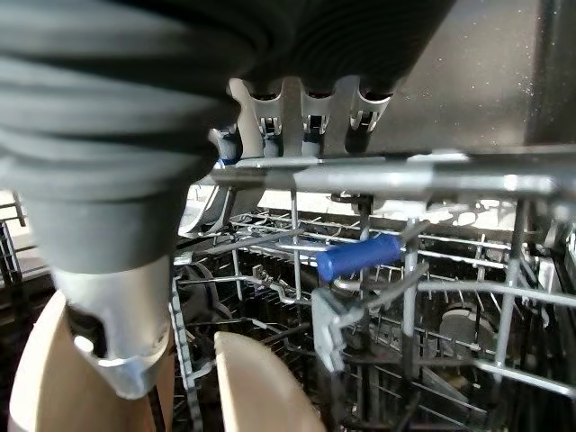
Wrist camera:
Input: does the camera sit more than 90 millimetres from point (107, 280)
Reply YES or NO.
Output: NO.
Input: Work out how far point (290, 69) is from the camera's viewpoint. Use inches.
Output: 3.1 inches.
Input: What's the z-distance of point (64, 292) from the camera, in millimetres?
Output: 66 millimetres.
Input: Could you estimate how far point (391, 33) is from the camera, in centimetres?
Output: 6.8 centimetres.
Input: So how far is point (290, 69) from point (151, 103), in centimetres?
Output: 4.8 centimetres.
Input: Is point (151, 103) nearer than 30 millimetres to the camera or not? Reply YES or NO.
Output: NO.
